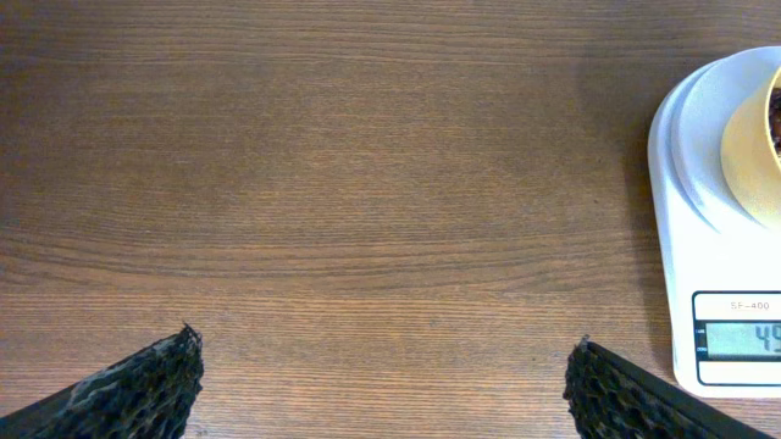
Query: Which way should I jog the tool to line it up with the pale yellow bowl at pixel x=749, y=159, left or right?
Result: Should be right.
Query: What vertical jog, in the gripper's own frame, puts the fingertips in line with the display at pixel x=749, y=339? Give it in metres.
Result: The TCP, moving up or down in gripper coordinates to center on the display at pixel x=749, y=339, needs to go 0.095m down.
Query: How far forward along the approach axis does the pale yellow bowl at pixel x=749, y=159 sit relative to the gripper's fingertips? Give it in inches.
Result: 5.5in or so.
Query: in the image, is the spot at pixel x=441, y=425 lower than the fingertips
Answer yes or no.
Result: Yes.
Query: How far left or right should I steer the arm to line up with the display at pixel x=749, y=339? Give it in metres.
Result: 0.215m to the right to line up with the display at pixel x=749, y=339.
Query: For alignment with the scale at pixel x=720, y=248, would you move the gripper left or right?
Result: My answer: right.
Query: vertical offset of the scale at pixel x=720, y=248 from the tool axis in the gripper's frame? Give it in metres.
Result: The up/down offset of the scale at pixel x=720, y=248 from the tool axis, in the end effector's frame, is 0.050m down.
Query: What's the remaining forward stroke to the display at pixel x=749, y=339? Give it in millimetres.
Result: 109mm forward.
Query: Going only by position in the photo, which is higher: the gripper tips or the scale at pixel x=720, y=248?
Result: In the photo, the scale at pixel x=720, y=248 appears higher than the gripper tips.
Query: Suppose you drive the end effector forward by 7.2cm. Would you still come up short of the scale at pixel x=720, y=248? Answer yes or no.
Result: Yes
